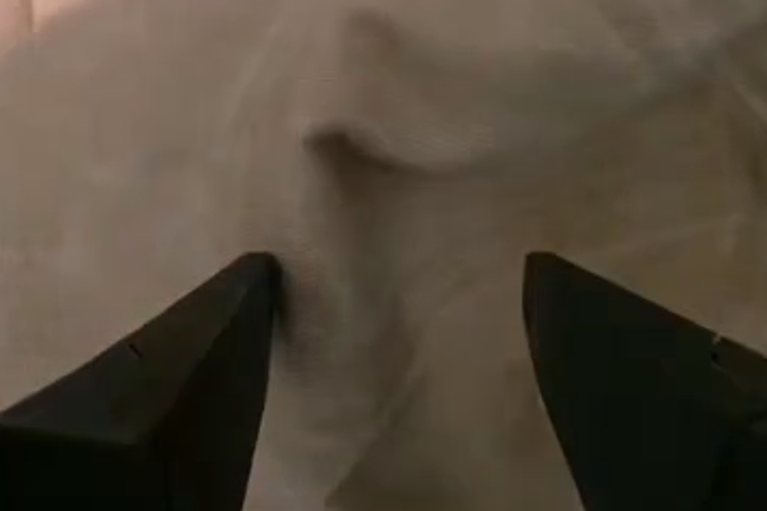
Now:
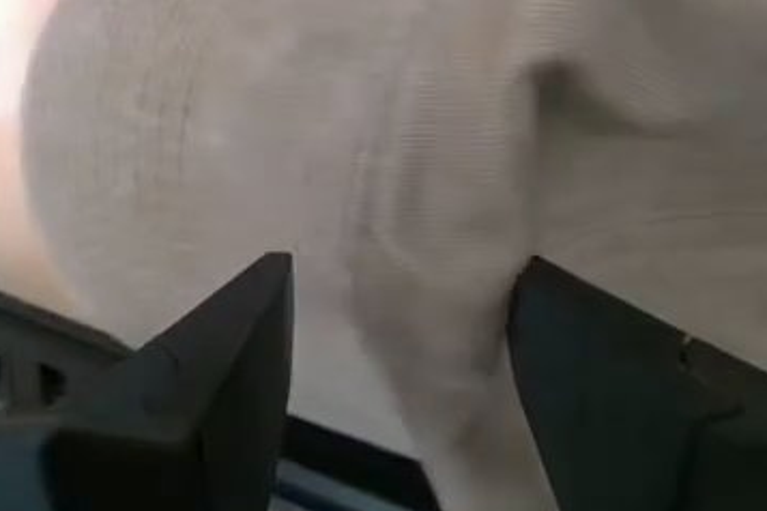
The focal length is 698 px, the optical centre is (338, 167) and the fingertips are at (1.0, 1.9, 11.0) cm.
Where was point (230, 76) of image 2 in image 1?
[90, 199]
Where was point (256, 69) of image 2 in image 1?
[113, 190]
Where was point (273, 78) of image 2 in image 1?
[129, 196]
